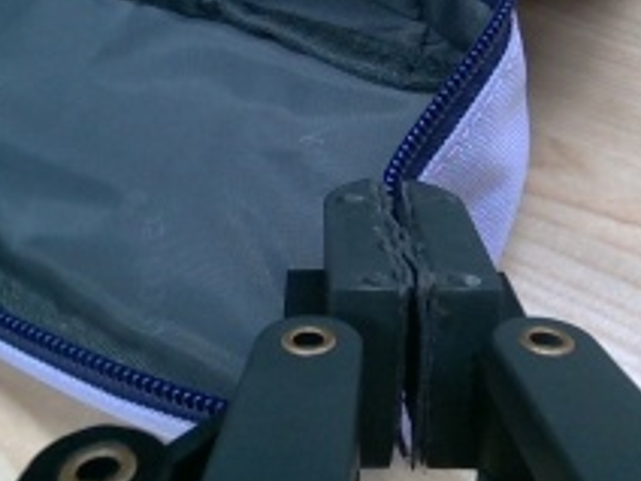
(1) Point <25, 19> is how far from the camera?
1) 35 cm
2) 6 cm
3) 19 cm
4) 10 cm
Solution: 3) 19 cm
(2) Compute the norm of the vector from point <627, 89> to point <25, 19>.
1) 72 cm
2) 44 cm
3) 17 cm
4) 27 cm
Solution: 3) 17 cm
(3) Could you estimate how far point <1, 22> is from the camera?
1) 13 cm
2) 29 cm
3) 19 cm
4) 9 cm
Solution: 3) 19 cm
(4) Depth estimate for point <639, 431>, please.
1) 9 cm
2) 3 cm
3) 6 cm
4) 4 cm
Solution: 3) 6 cm
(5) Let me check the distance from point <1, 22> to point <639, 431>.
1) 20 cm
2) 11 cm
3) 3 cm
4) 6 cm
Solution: 1) 20 cm
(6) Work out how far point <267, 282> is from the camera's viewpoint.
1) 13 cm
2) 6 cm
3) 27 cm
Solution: 1) 13 cm
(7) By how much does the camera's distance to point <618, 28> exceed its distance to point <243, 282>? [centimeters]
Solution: 4 cm
